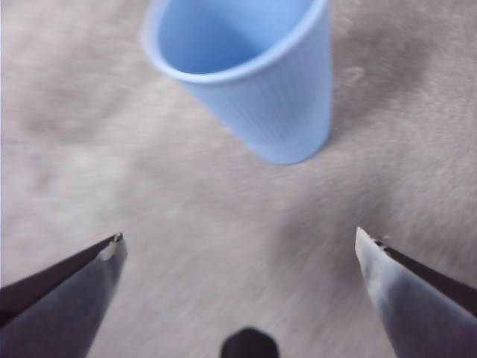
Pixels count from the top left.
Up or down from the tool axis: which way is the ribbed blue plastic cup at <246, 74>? up
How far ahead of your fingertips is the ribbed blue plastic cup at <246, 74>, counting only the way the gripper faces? 15 mm
